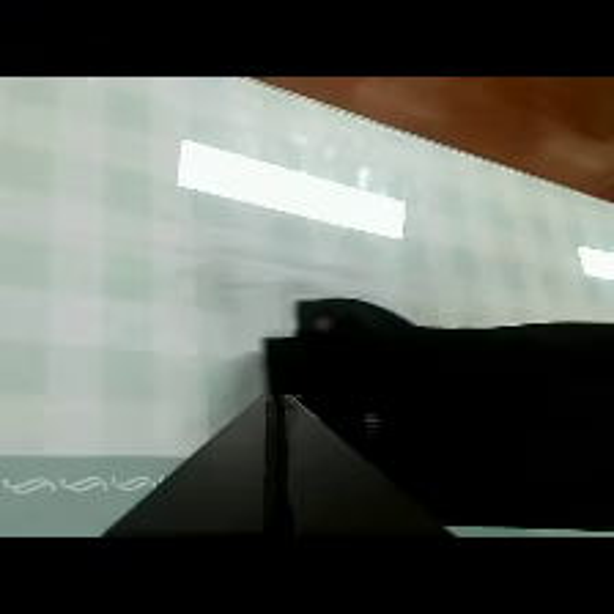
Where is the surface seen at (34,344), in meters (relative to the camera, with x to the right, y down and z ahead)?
(-0.172, 0.018, 0.448)

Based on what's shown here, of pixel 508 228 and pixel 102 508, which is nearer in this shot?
pixel 102 508

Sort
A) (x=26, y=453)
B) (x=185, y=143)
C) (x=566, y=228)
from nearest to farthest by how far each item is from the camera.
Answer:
(x=26, y=453) → (x=185, y=143) → (x=566, y=228)

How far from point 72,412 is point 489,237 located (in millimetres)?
521

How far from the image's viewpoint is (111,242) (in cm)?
50.7

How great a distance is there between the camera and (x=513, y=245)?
78.3cm

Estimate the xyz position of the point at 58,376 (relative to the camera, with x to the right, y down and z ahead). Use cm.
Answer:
(-15.5, 4.0, 44.9)

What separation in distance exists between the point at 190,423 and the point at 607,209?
726 millimetres

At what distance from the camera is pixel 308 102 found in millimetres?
686

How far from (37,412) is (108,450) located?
53mm

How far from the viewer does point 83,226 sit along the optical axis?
0.501 metres

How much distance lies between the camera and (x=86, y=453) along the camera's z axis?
17.31 inches

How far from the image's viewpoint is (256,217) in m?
0.592

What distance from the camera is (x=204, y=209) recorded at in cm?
56.5

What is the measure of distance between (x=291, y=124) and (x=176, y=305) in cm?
25.0

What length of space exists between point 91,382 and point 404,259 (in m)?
0.351

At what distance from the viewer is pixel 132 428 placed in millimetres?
462

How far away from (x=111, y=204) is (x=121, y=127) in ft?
0.254

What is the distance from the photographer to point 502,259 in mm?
761

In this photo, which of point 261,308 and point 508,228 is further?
point 508,228

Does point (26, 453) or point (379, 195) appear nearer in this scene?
point (26, 453)

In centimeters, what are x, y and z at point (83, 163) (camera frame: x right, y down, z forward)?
(-16.0, -12.2, 52.1)

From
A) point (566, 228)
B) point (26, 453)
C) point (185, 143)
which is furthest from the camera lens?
point (566, 228)
